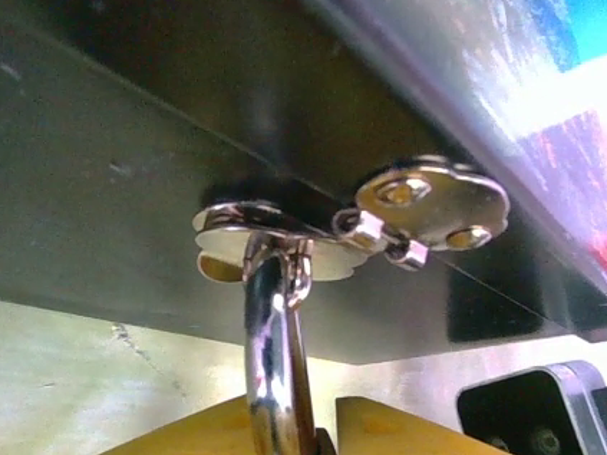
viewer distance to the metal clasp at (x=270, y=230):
7 cm
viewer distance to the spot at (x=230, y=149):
6 cm
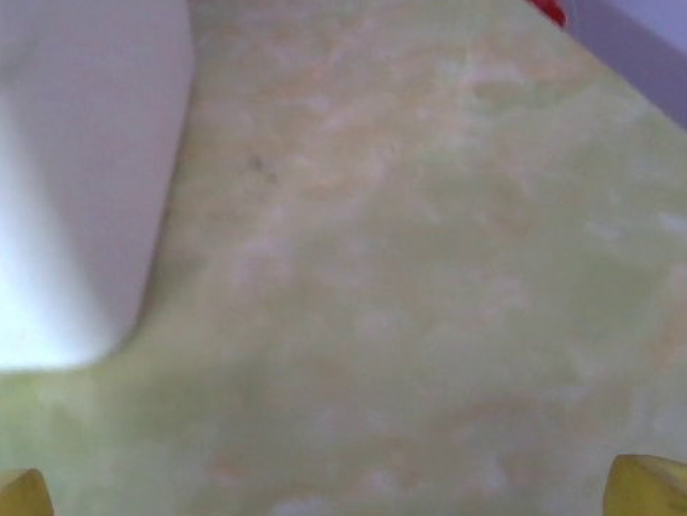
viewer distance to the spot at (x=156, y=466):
15 cm
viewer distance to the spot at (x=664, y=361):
18 cm
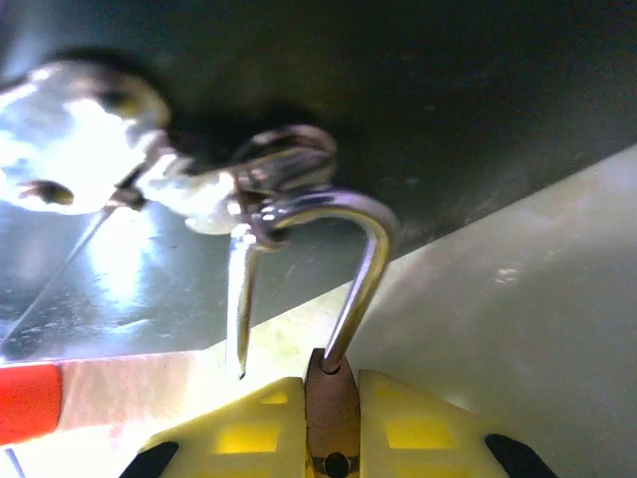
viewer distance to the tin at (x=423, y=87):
5 cm
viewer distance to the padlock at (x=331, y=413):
9 cm
